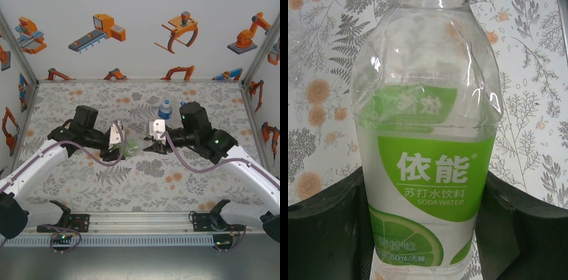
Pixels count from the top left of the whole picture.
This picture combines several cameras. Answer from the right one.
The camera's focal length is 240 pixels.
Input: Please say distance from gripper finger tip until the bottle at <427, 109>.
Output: Distance is 7.1 cm.
